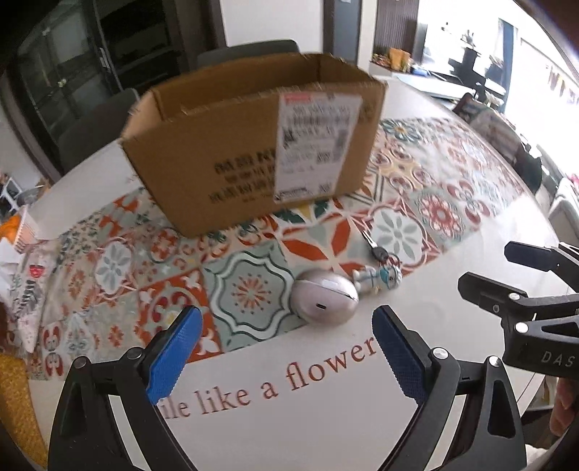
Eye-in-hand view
Compute the depth of the open cardboard box at column 253, row 145 in camera coordinates.
(A) 9.8 cm
(B) 30.1 cm
(C) 17.2 cm
(C) 17.2 cm
Can you estimate how far the small blue-and-white figurine at column 382, row 277 is from the pinkish oval case at column 325, row 296?
(A) 13.2 cm
(B) 6.0 cm
(C) 28.8 cm
(B) 6.0 cm
Camera distance of the small blue-and-white figurine at column 382, row 277?
(A) 207.8 cm
(B) 94.7 cm
(C) 43.2 cm
(D) 19.7 cm
(D) 19.7 cm
Need the closer of the key at column 376, row 248 and the pinkish oval case at column 325, row 296 to the camera.
(A) the key
(B) the pinkish oval case
(B) the pinkish oval case
For the log: distance between the surface at column 248, row 405 and the surface at column 187, row 231?
(A) 2.3 cm
(B) 9.5 cm
(C) 19.6 cm
(D) 4.6 cm
(C) 19.6 cm
